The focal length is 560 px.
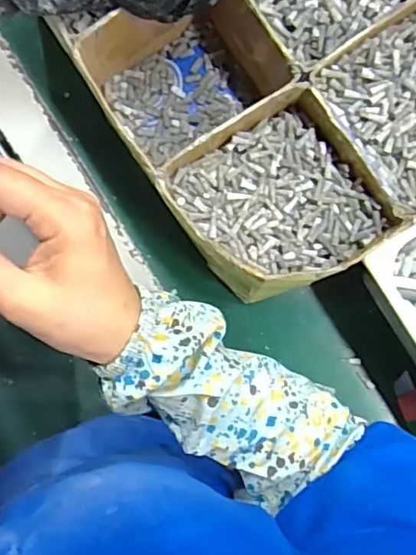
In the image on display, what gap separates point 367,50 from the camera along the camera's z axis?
0.43 m

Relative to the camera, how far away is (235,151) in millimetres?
457

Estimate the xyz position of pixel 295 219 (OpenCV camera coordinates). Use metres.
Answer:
(0.072, -0.048, 0.457)

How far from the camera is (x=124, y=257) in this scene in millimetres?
526

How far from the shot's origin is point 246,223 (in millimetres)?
439

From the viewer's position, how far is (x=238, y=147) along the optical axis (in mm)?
455

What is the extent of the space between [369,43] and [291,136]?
91mm

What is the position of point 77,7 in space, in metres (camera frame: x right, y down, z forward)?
(-0.098, -0.202, 0.413)

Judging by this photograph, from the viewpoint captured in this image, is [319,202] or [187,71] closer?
[319,202]

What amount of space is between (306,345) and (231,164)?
19.5 cm

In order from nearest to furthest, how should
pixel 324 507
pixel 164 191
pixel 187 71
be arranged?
pixel 324 507
pixel 164 191
pixel 187 71

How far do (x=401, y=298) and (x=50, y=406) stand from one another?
0.34 meters

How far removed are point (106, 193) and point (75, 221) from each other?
295 millimetres

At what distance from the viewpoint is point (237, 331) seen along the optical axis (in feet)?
1.78

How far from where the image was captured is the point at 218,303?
0.54m

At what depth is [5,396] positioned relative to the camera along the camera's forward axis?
53.4 centimetres

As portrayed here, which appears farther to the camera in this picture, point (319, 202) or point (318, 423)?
point (319, 202)

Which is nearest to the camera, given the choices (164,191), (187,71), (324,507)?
(324,507)

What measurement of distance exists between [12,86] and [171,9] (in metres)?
0.21

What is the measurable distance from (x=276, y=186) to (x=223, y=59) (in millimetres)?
155

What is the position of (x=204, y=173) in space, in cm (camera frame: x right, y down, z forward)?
(-0.3, -8.3, 44.5)

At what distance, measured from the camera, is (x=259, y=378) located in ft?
1.08
